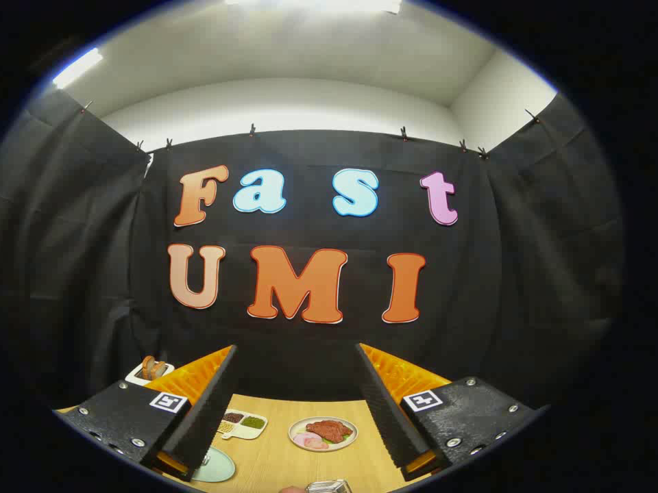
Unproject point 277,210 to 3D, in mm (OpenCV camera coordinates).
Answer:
(-202, -167, 875)

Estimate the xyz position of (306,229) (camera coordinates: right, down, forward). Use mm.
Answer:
(-87, -75, 862)

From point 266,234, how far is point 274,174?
31.0 centimetres

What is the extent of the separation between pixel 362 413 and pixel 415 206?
0.95 meters

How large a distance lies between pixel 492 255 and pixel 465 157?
0.59 meters

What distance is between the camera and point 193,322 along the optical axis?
793mm

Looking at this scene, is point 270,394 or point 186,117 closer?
point 270,394

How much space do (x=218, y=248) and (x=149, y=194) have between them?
0.58 m

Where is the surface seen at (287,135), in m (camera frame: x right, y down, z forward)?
(-0.181, -0.615, 0.950)

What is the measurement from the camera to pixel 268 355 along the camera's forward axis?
775mm

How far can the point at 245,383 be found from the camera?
0.74 meters

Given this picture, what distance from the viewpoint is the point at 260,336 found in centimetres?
78.8

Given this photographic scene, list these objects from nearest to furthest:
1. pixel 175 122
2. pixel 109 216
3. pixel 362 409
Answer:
pixel 362 409 → pixel 109 216 → pixel 175 122

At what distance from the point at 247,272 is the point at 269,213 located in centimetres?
28.7

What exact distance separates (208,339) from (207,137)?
1.21 m

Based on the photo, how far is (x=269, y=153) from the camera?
0.93 metres

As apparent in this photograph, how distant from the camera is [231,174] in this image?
908mm

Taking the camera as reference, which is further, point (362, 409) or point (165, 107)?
point (165, 107)

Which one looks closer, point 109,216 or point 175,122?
point 109,216

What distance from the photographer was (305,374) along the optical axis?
0.76m

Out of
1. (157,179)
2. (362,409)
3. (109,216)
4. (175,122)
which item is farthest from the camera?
(175,122)

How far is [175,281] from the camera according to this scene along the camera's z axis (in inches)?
32.09

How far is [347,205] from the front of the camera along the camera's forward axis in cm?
88.2
